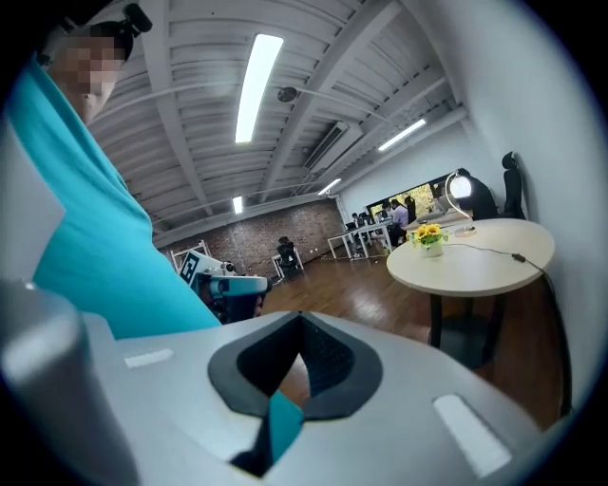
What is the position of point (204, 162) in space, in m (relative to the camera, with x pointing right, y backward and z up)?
(-2.071, -2.419, 1.617)

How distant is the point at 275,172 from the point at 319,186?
268.5cm

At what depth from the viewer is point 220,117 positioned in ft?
5.464

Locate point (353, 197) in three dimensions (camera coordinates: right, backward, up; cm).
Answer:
(224.4, -604.6, 188.3)

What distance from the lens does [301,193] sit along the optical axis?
18.410 ft

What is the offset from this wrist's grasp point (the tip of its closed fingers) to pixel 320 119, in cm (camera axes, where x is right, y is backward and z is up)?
(39.5, -257.6, 282.6)

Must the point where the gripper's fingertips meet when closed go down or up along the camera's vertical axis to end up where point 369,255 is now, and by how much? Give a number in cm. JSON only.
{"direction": "down", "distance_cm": 40.9}

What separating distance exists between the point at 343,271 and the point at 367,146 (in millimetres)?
4004

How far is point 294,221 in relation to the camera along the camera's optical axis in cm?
557.3

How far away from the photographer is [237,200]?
370.0 cm

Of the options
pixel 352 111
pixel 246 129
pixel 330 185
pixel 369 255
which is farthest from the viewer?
pixel 330 185

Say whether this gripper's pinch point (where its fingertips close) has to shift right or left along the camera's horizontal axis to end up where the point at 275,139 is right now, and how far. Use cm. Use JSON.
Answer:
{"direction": "left", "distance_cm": 62.9}

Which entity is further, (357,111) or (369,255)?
(369,255)

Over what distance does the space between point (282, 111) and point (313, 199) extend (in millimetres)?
3819

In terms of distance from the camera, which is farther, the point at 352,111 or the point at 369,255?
the point at 369,255

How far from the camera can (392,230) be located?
3.221 meters

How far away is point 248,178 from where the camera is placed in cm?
380.3

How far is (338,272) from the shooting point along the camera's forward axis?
11.558 ft

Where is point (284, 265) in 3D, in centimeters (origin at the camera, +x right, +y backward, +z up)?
(-63.7, -466.0, -84.5)

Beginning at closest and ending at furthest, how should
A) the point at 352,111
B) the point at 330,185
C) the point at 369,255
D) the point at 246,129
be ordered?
1. the point at 246,129
2. the point at 352,111
3. the point at 369,255
4. the point at 330,185

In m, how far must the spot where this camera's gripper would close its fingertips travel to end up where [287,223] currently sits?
5.455

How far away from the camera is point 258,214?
5093mm

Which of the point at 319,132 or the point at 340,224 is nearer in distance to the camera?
the point at 319,132

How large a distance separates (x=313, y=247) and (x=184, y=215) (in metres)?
4.865

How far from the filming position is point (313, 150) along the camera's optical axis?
3.794 m

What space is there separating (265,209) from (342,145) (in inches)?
133.02

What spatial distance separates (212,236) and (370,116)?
6181 mm
